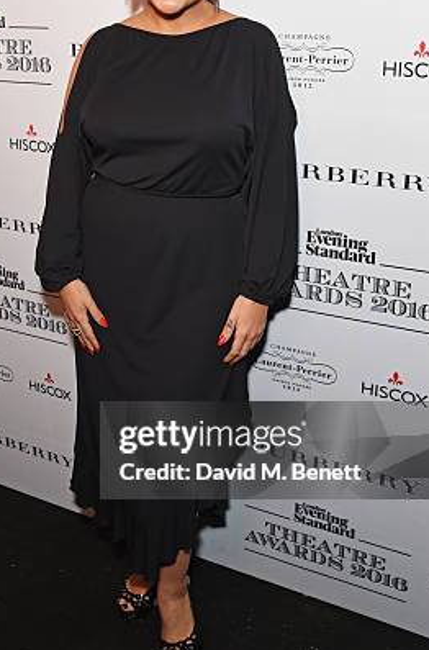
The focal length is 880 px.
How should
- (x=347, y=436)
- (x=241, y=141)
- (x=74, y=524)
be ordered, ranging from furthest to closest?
(x=74, y=524) > (x=347, y=436) > (x=241, y=141)

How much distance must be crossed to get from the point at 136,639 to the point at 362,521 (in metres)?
0.61

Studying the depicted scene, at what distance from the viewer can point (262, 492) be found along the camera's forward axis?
228 centimetres

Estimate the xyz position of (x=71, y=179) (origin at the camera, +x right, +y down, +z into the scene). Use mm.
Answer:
(-302, -307, 1830)

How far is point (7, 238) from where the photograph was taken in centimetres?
242

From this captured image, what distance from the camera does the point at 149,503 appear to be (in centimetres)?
194

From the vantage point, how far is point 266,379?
2152 millimetres

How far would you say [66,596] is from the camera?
89.6 inches

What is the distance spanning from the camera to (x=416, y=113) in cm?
175

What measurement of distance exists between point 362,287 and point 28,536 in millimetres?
1226

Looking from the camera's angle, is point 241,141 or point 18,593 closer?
point 241,141

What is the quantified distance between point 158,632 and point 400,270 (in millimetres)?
1055

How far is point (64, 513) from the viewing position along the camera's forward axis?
8.55 ft

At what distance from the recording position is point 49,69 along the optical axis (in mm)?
2145

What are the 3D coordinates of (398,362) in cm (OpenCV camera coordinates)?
(41, 8, 196)

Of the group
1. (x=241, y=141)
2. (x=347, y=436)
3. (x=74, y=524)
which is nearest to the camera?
(x=241, y=141)

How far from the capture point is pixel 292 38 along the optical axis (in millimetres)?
1812

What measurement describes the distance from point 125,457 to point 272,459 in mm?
438

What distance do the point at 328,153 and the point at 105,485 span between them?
2.92 ft

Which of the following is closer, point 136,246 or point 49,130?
point 136,246

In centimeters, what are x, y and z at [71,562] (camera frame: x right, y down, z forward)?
(-39, 64, 240)

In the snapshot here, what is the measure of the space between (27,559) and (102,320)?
89 cm

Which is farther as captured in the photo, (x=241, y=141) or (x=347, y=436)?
(x=347, y=436)
